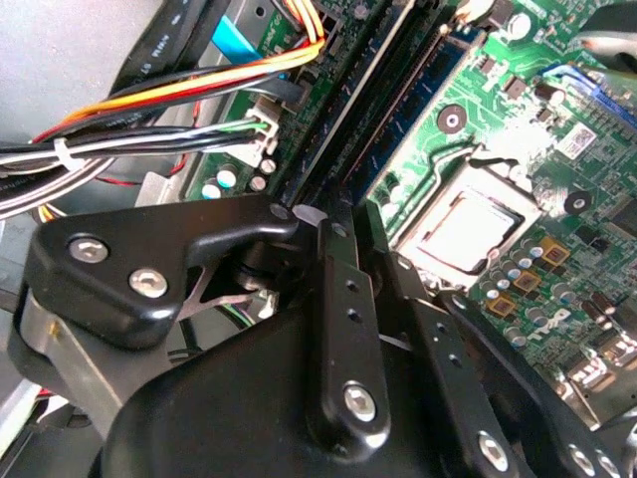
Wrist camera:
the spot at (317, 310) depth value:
0.089 m
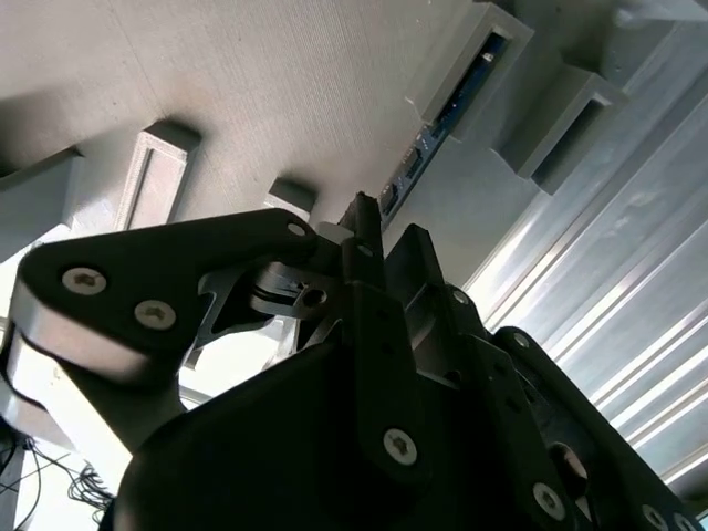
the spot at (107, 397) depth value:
0.067 m
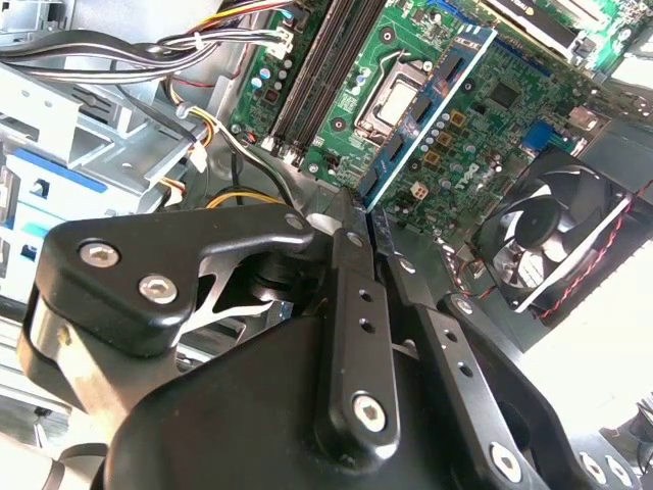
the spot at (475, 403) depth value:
0.077 m
